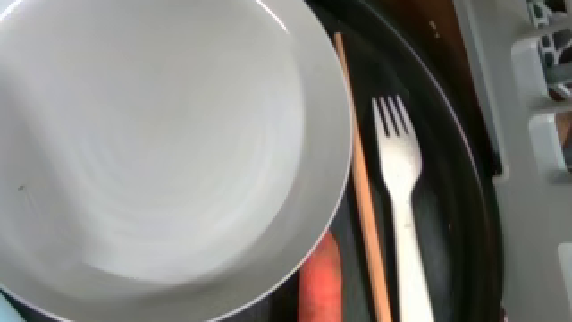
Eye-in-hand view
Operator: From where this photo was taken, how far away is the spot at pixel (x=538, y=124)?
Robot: About 29.0 centimeters
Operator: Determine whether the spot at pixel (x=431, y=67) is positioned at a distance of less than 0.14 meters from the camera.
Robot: No
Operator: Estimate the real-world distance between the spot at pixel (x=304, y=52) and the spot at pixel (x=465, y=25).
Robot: About 10.1 centimeters
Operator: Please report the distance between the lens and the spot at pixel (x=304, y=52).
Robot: About 30.3 centimeters
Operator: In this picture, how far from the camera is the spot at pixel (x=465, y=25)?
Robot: About 33.0 centimeters
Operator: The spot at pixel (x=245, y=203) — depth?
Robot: About 30.3 centimeters
